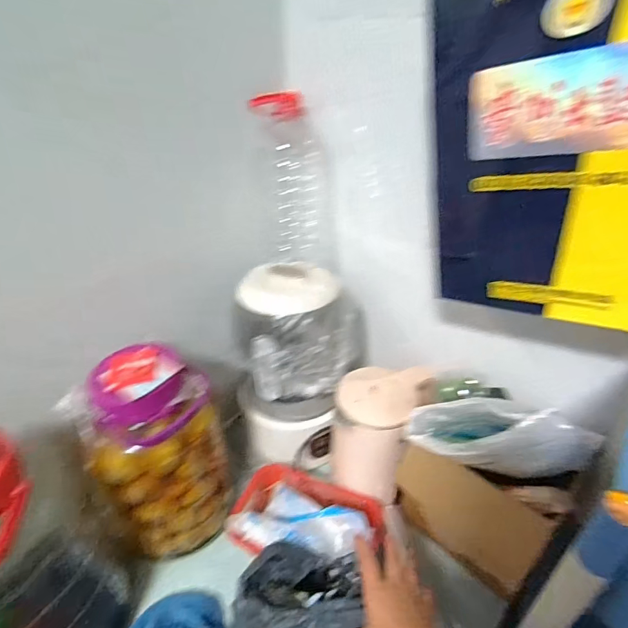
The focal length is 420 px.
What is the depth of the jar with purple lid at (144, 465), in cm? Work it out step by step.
Edge pixels: (114, 351), (203, 545)
Physical size ≈ 32.4 cm
Size in pixels = √((203 − 114)² + (545 − 351)²) = 213 px
Distance = focal length × physical size ÷ size in pixels = 420 × 32.4 ÷ 213 = 63.9 cm
